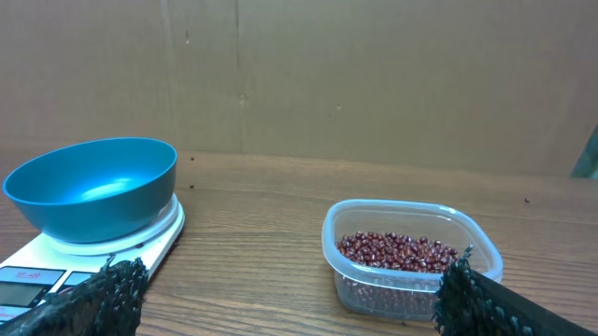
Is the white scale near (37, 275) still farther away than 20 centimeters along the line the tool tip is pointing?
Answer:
no
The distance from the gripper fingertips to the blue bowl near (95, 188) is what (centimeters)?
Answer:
40.7 centimeters in a straight line.
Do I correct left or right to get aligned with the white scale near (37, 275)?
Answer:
Easy: left.
